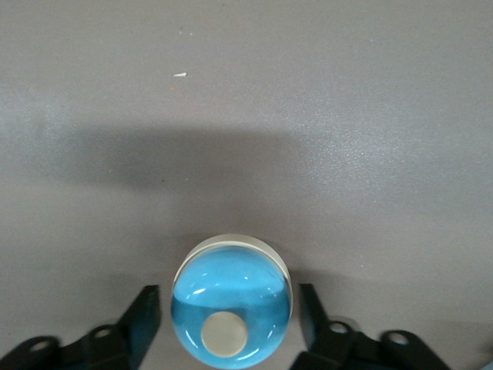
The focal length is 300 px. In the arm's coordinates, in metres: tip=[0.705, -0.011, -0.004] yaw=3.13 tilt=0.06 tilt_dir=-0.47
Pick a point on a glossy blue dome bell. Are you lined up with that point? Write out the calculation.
Glossy blue dome bell: pixel (232, 304)
Spot straight below the gripper: (228, 294)
Error right in the image ≈ 0.006 m
Error up in the image ≈ 0.013 m, after correcting for the viewing angle (in raw pixels, the point is below the landing spot)
Image right, in the arm's axes = (cos(yaw), sin(yaw)) = (cos(3.13), sin(3.13)) = (-1.000, 0.012)
Image up, in the arm's axes = (-sin(yaw), cos(yaw)) = (-0.012, -1.000)
Move = error right × image right + error up × image up = 0.006 × (-1.000, 0.012) + 0.013 × (-0.012, -1.000) = (-0.006, -0.013) m
Target = tip + move = (0.705, -0.011) + (-0.006, -0.013) = (0.699, -0.024) m
Length of the move = √((-0.006)² + (-0.013)²) = 0.014 m
Lined up (within 0.02 m)? 0.014 < 0.02, so yes
